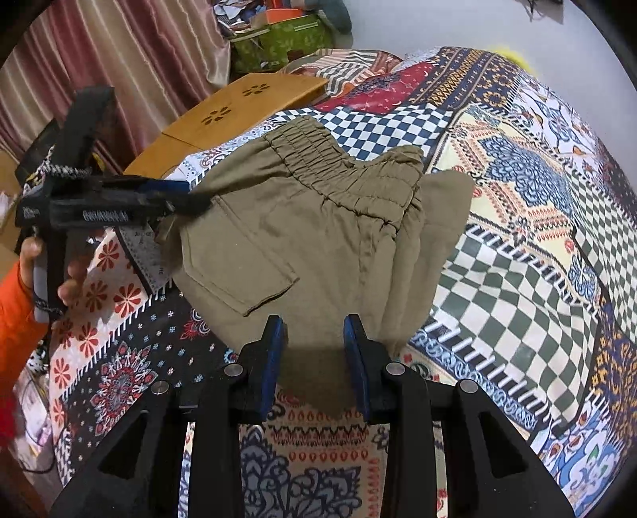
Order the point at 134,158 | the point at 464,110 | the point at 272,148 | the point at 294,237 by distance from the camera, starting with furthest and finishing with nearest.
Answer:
the point at 134,158, the point at 464,110, the point at 272,148, the point at 294,237

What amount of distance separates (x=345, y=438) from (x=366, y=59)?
90.5cm

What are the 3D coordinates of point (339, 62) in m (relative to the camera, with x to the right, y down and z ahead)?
(0.093, -0.659, 0.602)

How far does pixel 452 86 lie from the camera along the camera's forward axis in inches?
10.46

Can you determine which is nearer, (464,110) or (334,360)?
(334,360)

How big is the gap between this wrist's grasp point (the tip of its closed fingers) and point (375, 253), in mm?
57

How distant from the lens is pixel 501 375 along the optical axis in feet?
0.324

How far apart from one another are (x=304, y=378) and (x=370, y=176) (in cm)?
14.3

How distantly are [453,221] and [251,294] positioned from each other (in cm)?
14.0

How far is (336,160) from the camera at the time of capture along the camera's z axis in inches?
7.78

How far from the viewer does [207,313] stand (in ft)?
0.502

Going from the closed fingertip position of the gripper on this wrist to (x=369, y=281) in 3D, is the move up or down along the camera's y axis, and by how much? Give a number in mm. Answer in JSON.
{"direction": "up", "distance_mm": 27}

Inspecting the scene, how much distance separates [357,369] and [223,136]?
19.92 inches

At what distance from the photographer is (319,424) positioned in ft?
0.358

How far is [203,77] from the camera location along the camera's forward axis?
3.447 ft

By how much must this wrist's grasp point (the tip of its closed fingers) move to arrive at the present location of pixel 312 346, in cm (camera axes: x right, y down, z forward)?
(0.0, 0.7, -0.5)

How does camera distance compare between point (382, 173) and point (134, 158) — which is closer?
point (382, 173)

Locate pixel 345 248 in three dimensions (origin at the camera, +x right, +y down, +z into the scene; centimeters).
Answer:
(2.1, -0.9, 15.1)

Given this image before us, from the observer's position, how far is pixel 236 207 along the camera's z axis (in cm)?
19.0

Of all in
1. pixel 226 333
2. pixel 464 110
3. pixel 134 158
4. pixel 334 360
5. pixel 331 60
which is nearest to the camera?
pixel 334 360

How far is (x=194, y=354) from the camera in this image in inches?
6.05

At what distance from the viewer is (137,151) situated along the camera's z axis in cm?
104.7

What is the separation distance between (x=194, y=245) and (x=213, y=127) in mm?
434

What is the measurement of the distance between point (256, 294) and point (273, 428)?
0.263ft

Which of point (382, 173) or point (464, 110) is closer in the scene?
point (382, 173)

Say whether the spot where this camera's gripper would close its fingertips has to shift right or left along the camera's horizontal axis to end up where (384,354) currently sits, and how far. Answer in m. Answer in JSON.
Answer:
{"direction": "right", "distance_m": 0.027}

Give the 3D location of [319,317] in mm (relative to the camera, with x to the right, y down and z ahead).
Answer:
(4, 29, 132)
